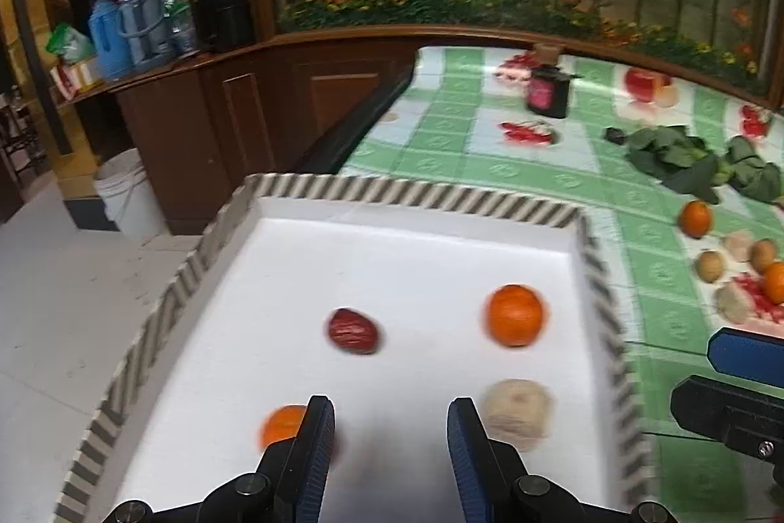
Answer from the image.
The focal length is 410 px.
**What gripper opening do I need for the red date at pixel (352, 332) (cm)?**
Maybe 2.1 cm.

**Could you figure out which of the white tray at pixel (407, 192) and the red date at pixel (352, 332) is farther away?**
I think the white tray.

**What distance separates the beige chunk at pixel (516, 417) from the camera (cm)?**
Depth: 15.5 cm.

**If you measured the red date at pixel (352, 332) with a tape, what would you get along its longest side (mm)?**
My estimate is 30 mm.

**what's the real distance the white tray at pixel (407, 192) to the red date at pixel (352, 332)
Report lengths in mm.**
~107 mm

